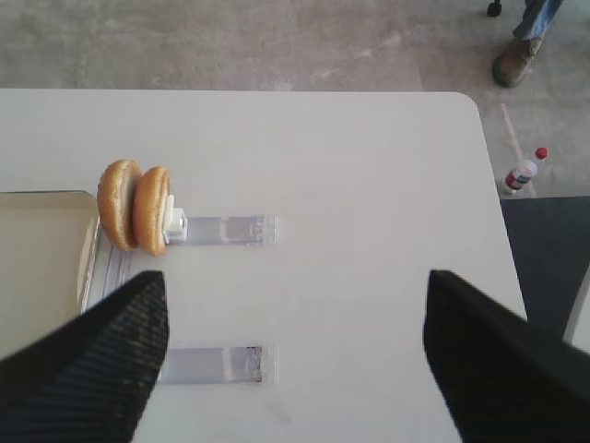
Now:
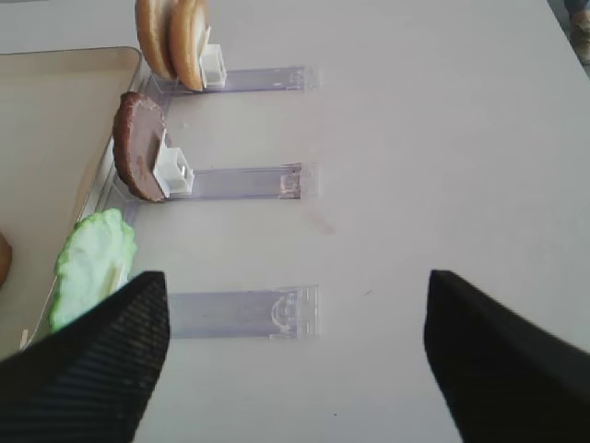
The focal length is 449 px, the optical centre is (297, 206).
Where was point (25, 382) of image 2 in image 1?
on the gripper
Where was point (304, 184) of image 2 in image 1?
[263, 366]
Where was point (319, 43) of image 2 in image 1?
[277, 184]
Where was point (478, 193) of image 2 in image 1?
[409, 381]
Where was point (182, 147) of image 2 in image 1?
hidden
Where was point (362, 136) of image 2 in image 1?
[315, 309]
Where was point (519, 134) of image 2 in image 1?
hidden
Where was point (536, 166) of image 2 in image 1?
hidden
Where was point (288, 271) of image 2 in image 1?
out of view
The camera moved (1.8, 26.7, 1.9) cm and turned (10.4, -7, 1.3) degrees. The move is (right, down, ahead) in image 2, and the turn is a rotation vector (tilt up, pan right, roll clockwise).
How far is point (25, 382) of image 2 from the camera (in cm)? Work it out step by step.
Same point in image 1: it moves with the camera, so can't triangulate
Estimated depth ≈ 6.8 cm
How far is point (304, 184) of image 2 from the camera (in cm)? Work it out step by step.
Same point in image 1: (263, 366)
Lens distortion: small
With the camera's turn undone = (263, 366) rotated by (-10.4, 7, -1.3) degrees = (322, 465)
Parallax in y = 465 - 184 = 281 px
Pixels from centre = 465 - 206 = 259 px
Depth = (focal length × move down - pixels from centre × move ahead) / parallax = (449 × 26.7 - 259 × 1.9) / 281 = (11988.3 - 492.1) / 281 = 11496.2 / 281 = 40.9 cm
